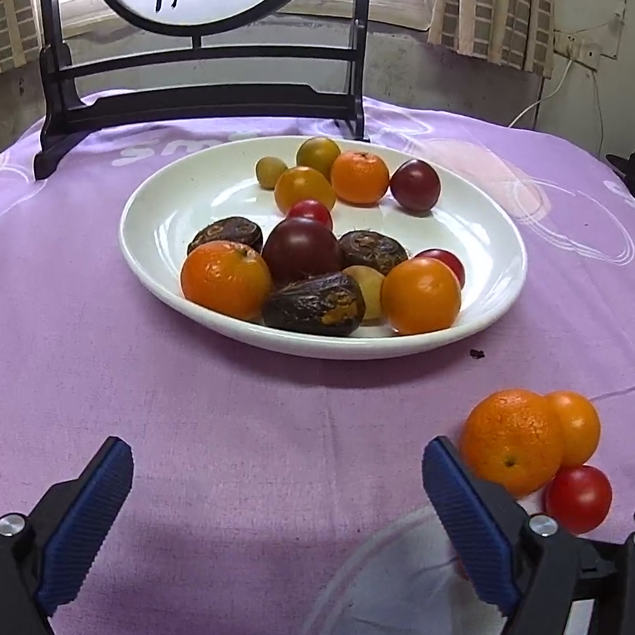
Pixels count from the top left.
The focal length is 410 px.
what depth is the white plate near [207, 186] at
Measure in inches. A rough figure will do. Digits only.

12

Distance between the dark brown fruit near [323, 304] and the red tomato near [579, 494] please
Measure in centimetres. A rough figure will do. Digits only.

13

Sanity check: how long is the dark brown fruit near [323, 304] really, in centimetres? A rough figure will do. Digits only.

4

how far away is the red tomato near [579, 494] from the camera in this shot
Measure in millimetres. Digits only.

117

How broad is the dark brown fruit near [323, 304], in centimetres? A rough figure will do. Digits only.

2

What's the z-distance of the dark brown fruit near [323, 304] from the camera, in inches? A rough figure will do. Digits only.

6

